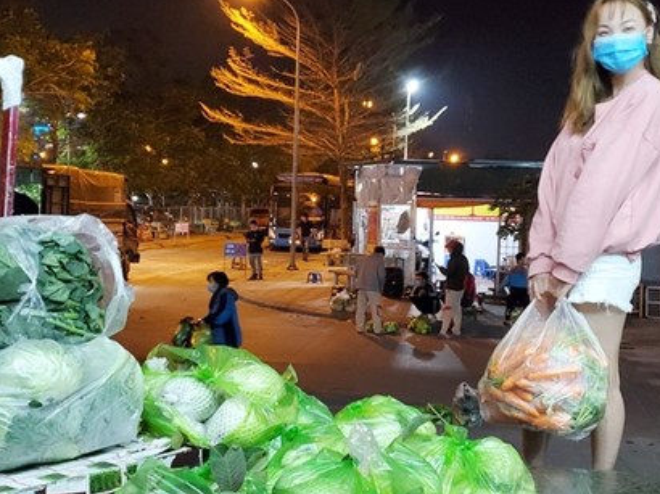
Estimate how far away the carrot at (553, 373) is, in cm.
368.6
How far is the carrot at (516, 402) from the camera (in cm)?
377.5
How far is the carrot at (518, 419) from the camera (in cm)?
375.8
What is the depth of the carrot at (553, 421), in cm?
365.8
